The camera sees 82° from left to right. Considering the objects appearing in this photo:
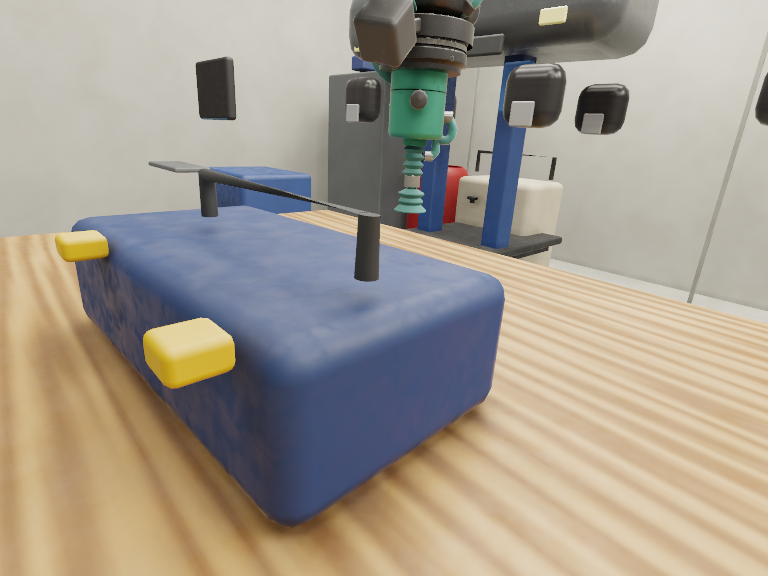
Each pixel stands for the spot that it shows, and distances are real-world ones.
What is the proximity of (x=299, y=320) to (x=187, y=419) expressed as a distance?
20.0 centimetres

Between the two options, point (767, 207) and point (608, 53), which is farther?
point (767, 207)

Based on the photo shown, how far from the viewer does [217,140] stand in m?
3.912

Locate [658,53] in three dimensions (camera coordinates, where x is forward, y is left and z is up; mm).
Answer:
(3804, -2376, 2030)

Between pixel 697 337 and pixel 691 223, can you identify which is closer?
pixel 697 337

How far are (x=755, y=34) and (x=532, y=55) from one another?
2155 millimetres

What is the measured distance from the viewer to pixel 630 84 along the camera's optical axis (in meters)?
4.001

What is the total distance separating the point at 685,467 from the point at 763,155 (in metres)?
4.139

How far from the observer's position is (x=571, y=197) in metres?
4.581

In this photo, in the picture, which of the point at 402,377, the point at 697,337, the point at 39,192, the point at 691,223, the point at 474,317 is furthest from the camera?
the point at 691,223

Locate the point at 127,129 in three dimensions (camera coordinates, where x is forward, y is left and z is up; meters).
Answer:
(3.425, 1.999, 1.235)

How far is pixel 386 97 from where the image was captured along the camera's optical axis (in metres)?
3.684

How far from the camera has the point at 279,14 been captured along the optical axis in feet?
13.055

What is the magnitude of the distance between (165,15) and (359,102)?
1758mm

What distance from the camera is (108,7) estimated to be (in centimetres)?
314.3

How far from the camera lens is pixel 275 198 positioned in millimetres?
2492

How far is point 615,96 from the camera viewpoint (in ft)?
8.657

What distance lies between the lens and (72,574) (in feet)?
1.097

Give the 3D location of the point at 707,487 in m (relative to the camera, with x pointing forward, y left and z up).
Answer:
(0.457, -0.337, -0.208)

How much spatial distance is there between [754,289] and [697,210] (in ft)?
2.577

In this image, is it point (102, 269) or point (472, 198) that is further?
point (472, 198)

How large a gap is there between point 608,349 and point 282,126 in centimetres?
415.3

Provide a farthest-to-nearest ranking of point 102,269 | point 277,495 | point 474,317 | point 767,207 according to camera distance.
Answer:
point 767,207, point 102,269, point 474,317, point 277,495
